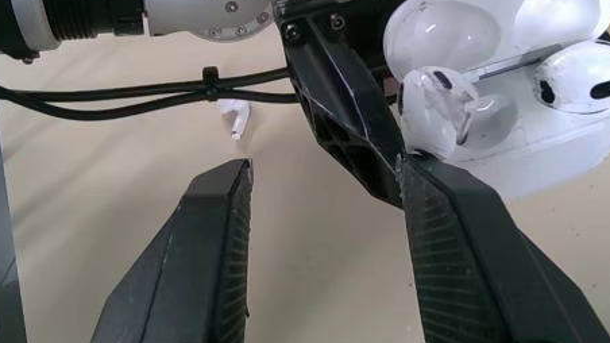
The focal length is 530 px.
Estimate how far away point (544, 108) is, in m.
0.114
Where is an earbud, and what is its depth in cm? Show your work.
Location: (586, 77)
Edges: (584, 42), (584, 112)
Size in pixels = 112 − 42 = 70 px
Physical size ≈ 1.5 cm
Depth = focal length × physical size / size in pixels = 530 × 1.5 / 70 = 11.4 cm
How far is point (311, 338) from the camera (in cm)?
24.0
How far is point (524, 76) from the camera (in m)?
0.118
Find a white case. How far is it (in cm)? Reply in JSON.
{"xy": [490, 26], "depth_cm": 11.7}
